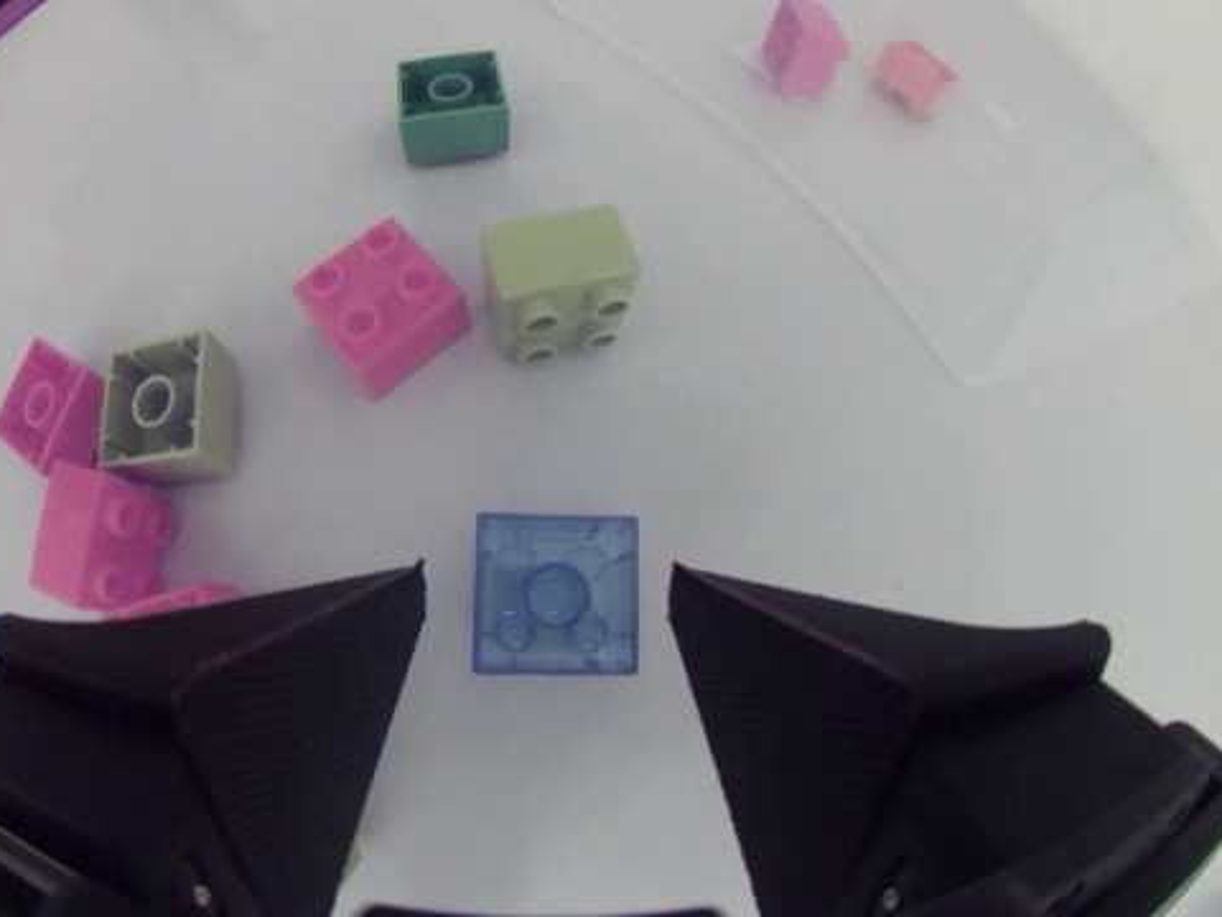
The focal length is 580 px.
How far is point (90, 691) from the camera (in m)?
0.038
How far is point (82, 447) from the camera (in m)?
0.117
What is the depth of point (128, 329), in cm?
14.2
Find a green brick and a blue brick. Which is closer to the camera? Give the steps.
Green brick: pixel (451, 87), depth ~ 15.4 cm
Blue brick: pixel (558, 561), depth ~ 11.0 cm
Depths: 11.0 < 15.4
Answer: blue brick
